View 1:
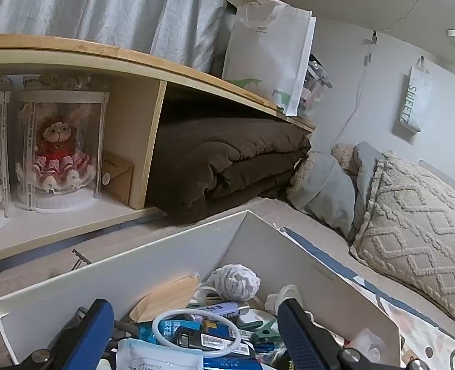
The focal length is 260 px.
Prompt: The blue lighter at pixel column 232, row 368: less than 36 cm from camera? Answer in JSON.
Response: {"value": true}

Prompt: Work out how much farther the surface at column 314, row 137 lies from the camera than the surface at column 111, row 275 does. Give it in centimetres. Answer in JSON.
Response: {"value_cm": 112.7}

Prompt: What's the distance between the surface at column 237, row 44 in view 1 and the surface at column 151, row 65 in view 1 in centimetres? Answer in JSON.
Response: {"value_cm": 57.7}

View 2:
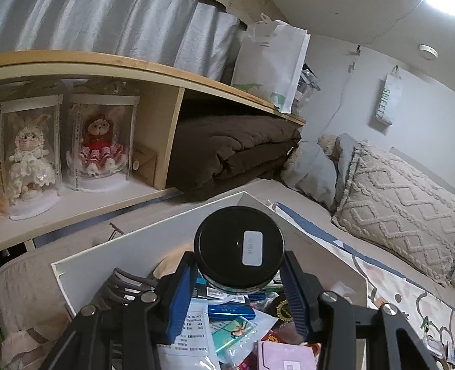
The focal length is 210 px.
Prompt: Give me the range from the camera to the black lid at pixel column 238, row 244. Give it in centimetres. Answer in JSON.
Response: {"value_cm": 10.5}

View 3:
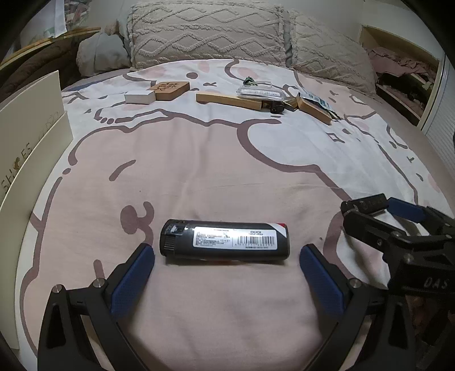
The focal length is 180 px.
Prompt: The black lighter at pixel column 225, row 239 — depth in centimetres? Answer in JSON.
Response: {"value_cm": 9.9}

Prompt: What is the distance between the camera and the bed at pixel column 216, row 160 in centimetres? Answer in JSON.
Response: {"value_cm": 15.3}

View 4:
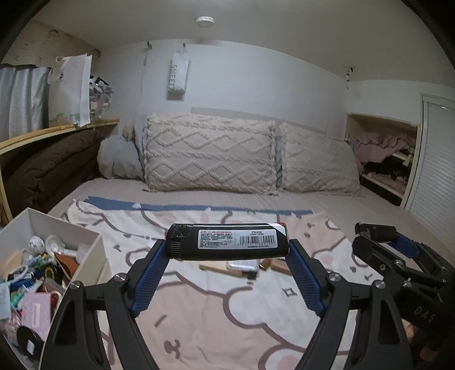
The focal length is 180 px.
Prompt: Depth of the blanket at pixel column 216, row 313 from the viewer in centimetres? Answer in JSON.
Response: {"value_cm": 26.6}

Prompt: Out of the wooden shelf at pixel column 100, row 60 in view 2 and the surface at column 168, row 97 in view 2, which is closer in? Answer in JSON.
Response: {"value": "wooden shelf at pixel column 100, row 60 in view 2"}

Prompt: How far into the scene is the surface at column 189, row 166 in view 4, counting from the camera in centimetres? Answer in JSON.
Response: {"value_cm": 77.3}

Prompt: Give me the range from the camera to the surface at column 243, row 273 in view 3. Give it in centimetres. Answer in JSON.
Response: {"value_cm": 9.4}

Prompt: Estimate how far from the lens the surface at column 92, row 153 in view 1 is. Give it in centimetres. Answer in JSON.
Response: {"value_cm": 44.5}

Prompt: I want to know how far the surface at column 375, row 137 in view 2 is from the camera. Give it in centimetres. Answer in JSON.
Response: {"value_cm": 101.3}

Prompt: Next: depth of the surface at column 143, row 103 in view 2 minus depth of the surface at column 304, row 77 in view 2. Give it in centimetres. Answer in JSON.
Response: {"value_cm": -39.6}

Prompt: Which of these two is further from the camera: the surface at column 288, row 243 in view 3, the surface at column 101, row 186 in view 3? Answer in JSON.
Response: {"value": "surface at column 101, row 186 in view 3"}

